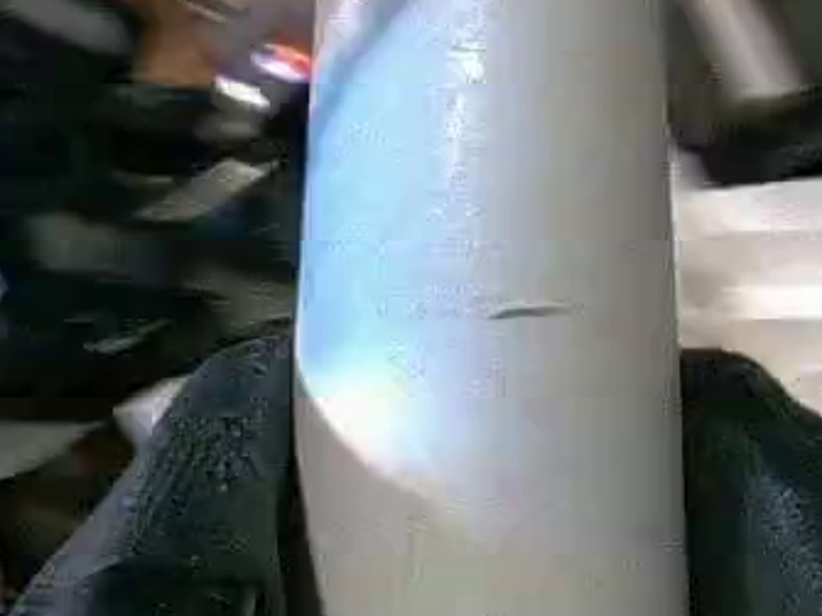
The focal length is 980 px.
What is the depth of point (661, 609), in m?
0.08
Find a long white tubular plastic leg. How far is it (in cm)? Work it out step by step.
Pixel: (482, 222)
Edges: (298, 328), (673, 312)
Span in pixels = √((673 - 298)² + (328 - 312)²) = 375 px
Physical span ≈ 3.6 cm
Distance = focal length · physical span / span in pixels = 980 · 3.6 / 375 = 9.4 cm
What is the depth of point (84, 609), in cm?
6.7
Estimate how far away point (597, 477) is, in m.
0.08
